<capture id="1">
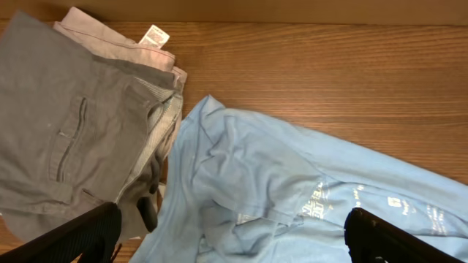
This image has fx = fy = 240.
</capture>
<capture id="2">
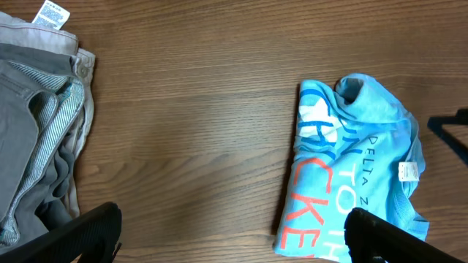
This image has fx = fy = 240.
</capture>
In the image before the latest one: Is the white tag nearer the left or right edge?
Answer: left
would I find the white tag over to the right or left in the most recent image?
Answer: right
